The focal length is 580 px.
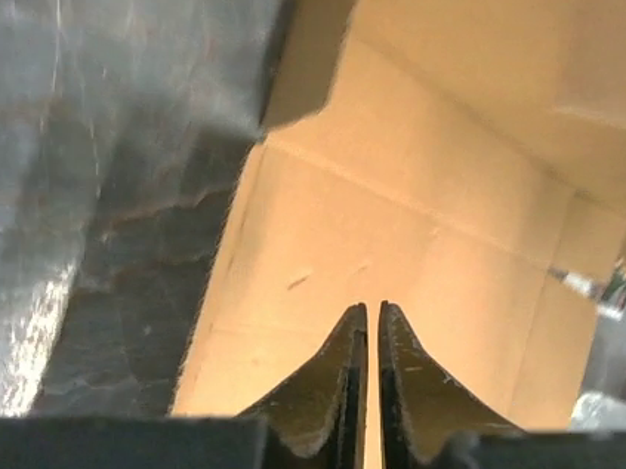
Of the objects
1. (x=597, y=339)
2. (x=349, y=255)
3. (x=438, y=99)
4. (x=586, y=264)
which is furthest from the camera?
(x=597, y=339)

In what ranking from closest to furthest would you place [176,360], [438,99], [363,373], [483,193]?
[363,373] < [176,360] < [438,99] < [483,193]

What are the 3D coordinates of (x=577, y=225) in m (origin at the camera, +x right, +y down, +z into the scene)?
(0.190, -0.006, 0.399)

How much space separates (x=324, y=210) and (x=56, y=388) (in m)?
0.120

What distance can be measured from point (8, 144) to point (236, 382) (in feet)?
0.392

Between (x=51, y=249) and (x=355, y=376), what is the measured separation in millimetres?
127

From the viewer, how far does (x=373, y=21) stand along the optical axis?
237mm

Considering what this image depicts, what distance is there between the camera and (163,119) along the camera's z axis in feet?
0.663

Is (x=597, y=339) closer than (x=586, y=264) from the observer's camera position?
No

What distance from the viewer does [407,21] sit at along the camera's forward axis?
0.227 meters

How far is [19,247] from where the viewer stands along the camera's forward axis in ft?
0.592

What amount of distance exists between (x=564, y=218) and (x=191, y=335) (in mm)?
286

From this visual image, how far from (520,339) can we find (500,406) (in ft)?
0.154

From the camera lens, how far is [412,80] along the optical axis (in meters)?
0.274

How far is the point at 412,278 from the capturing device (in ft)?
0.974

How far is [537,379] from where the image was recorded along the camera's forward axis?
40.2 cm

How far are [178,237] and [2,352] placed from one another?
0.064 m

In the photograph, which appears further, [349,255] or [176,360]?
[349,255]

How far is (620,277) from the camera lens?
1.583 ft

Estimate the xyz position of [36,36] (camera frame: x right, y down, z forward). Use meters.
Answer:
(-0.078, -0.057, 0.175)

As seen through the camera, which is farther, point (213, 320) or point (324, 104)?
point (213, 320)

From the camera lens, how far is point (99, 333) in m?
0.200

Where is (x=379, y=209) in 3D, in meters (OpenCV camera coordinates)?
(0.032, -0.012, 0.275)
